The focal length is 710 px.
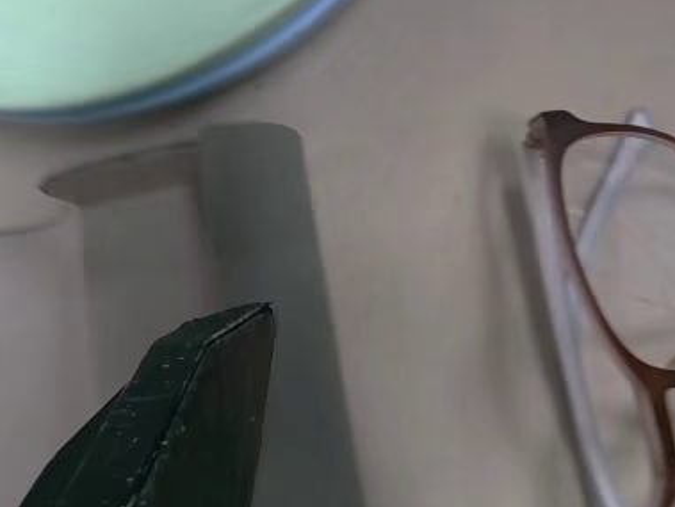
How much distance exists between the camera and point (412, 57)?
170mm

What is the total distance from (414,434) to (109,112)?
0.110 m

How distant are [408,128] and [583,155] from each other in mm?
42

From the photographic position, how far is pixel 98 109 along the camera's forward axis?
0.604ft

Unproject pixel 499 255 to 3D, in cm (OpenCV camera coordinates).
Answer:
(3.8, 0.0, 16.1)

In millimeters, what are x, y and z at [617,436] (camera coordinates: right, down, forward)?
(62, 41, 149)

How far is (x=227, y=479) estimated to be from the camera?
0.264 ft

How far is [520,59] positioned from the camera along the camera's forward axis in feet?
0.533

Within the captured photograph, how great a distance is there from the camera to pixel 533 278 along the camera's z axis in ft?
0.517

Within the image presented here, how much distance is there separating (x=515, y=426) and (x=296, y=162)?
7.8 centimetres

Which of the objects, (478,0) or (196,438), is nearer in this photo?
(196,438)

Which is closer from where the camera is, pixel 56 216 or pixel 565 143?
pixel 565 143

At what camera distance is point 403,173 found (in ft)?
0.554

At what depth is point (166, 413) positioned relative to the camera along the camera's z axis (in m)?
0.072

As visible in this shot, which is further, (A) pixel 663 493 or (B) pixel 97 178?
(B) pixel 97 178

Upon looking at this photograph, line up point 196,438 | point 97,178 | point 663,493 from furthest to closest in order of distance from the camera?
point 97,178 → point 663,493 → point 196,438

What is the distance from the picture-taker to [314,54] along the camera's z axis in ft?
0.579

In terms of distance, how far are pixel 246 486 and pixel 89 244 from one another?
0.126 metres

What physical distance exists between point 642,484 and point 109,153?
15.7 centimetres

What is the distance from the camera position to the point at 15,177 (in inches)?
8.15

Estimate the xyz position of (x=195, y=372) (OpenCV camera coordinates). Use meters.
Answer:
(-0.015, 0.013, 0.077)

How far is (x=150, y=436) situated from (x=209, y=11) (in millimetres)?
128

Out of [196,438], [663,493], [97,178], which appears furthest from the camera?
[97,178]
